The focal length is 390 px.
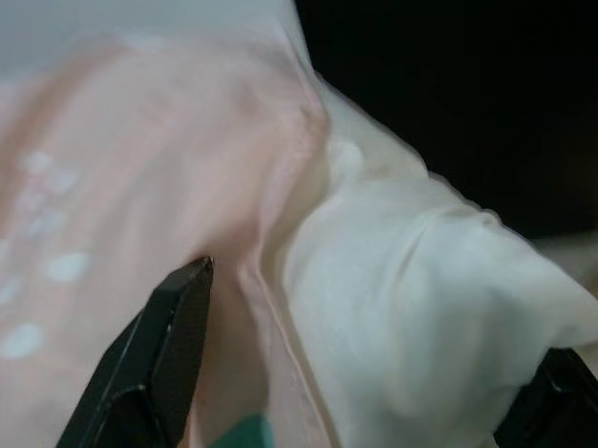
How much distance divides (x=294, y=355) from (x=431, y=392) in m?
0.031

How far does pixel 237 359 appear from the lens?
105 mm

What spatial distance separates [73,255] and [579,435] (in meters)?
0.141

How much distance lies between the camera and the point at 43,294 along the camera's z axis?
0.405 ft

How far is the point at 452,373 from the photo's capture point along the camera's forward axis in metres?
0.070

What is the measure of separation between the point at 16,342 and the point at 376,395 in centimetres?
10.9

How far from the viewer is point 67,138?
0.160 m

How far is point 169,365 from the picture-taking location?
0.077 m

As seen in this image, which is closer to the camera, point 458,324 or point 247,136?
point 458,324

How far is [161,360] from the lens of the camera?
0.073 m

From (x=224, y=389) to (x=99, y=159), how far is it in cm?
9.9

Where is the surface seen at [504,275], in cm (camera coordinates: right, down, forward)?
(3.6, 0.9, 6.7)

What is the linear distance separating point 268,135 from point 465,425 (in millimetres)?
90

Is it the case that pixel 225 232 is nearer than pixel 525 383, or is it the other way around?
pixel 525 383

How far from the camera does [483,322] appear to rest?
0.224 feet

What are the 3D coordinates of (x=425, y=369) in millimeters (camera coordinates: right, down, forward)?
(23, 26, 70)

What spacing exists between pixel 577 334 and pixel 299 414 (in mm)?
56

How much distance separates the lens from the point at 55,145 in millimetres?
160

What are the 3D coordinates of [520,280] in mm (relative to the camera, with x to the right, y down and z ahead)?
(38, 10, 67)

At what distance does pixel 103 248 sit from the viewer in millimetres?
125
